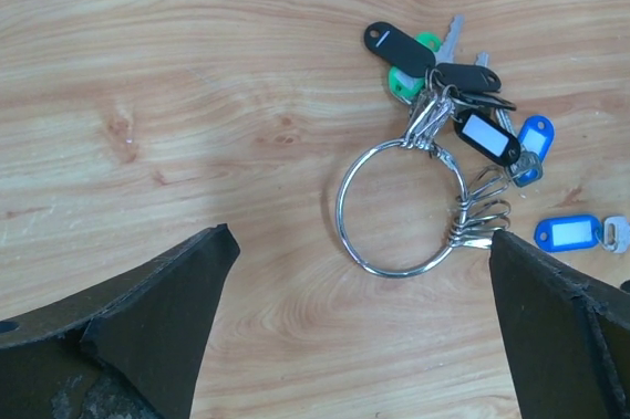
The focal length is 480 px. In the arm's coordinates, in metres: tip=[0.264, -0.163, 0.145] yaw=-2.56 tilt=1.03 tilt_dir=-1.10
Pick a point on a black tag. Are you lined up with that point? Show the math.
Black tag: pixel (402, 51)
Spot straight below the gripper: (312, 240)
Error right in the image ≈ 0.049 m
Error up in the image ≈ 0.115 m
Image right, in the arm's axes = (cos(yaw), sin(yaw)) = (cos(-2.56), sin(-2.56)) = (-0.836, -0.549)
Image up, in the arm's axes = (-sin(yaw), cos(yaw)) = (0.549, -0.836)
Move = error right × image right + error up × image up = 0.049 × (-0.836, -0.549) + 0.115 × (0.549, -0.836) = (0.022, -0.123) m
Target = tip + move = (0.264, -0.163) + (0.022, -0.123) = (0.286, -0.286) m
Distance to move = √(0.022² + (-0.123)²) = 0.125 m
Lined up (within 0.02 m)? 0.125 ≥ 0.02, so no
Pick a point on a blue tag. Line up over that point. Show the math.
Blue tag: pixel (536, 136)
Spot straight below the gripper: (312, 240)
Error right in the image ≈ 0.144 m
Error up in the image ≈ 0.070 m
Image right, in the arm's axes = (cos(yaw), sin(yaw)) = (cos(-2.56), sin(-2.56)) = (-0.836, -0.549)
Image up, in the arm's axes = (-sin(yaw), cos(yaw)) = (0.549, -0.836)
Move = error right × image right + error up × image up = 0.144 × (-0.836, -0.549) + 0.070 × (0.549, -0.836) = (-0.082, -0.138) m
Target = tip + move = (0.264, -0.163) + (-0.082, -0.138) = (0.182, -0.301) m
Distance to move = √((-0.082)² + (-0.138)²) = 0.161 m
Already lined up (within 0.02 m)? 0.161 ≥ 0.02, so no
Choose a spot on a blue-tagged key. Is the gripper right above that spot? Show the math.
Blue-tagged key: pixel (565, 233)
Spot straight below the gripper: (312, 240)
Error right in the image ≈ 0.163 m
Error up in the image ≈ 0.006 m
Image right, in the arm's axes = (cos(yaw), sin(yaw)) = (cos(-2.56), sin(-2.56)) = (-0.836, -0.549)
Image up, in the arm's axes = (-sin(yaw), cos(yaw)) = (0.549, -0.836)
Move = error right × image right + error up × image up = 0.163 × (-0.836, -0.549) + 0.006 × (0.549, -0.836) = (-0.133, -0.095) m
Target = tip + move = (0.264, -0.163) + (-0.133, -0.095) = (0.131, -0.258) m
Distance to move = √((-0.133)² + (-0.095)²) = 0.163 m
Lined up (within 0.02 m)? 0.163 ≥ 0.02, so no
